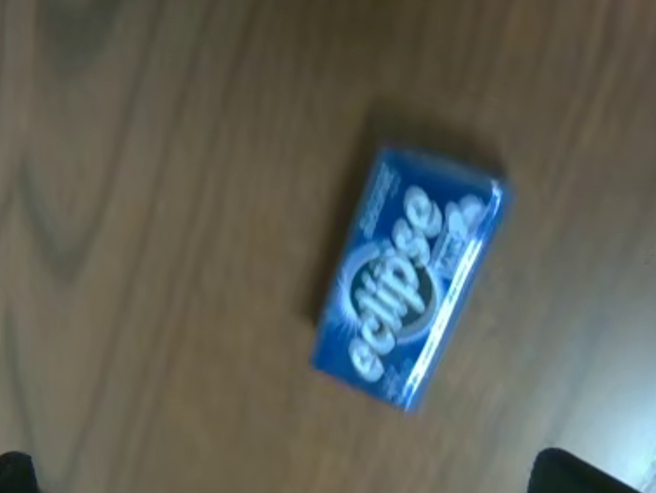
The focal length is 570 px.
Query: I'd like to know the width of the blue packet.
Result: Approx. 3.8 centimeters
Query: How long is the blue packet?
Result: Approx. 7.6 centimeters
